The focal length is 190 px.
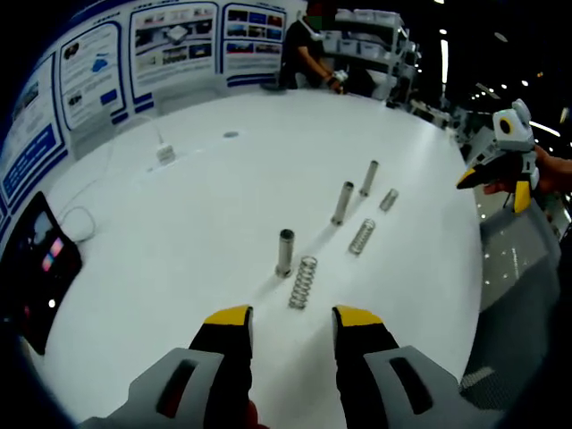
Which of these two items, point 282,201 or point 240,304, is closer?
point 240,304

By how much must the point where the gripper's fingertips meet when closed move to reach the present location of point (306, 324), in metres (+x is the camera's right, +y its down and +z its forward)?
(0.011, 0.033, 0.030)

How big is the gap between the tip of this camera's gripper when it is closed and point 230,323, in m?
0.046

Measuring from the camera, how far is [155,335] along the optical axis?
118mm

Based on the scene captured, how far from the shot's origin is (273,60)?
74.18 inches

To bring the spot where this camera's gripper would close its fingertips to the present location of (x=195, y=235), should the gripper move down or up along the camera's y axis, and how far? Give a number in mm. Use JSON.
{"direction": "up", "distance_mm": 39}

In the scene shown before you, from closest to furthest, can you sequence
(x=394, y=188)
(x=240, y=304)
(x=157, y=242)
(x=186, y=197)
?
(x=240, y=304) → (x=157, y=242) → (x=186, y=197) → (x=394, y=188)

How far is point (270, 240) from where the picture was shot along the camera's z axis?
208 mm

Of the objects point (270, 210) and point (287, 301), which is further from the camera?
point (270, 210)

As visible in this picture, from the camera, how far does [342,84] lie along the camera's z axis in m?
1.203

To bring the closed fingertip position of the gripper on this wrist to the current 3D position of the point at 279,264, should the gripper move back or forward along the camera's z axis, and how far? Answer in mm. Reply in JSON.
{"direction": "forward", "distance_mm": 53}

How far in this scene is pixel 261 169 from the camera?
0.310m

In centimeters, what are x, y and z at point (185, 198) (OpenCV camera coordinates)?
(-15.2, -3.0, 24.8)

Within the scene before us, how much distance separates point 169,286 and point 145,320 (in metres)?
0.047

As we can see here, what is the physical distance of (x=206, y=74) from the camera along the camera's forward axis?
145.9 centimetres

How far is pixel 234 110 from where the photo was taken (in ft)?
2.001

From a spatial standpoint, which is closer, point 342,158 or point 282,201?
point 282,201

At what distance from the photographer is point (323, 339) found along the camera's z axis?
13.7cm

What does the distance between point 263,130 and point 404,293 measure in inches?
18.17

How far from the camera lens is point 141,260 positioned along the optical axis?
170 mm

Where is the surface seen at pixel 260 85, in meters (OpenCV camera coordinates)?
(-0.161, -0.751, 0.865)

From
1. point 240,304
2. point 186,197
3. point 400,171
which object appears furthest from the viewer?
point 400,171

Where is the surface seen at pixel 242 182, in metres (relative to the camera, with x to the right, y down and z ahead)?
(-0.071, -0.056, 0.280)

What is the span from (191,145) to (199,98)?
0.642m

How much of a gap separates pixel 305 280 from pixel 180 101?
100.0 cm

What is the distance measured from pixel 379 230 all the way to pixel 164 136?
23.36 inches

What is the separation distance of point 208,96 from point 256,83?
1.633 metres
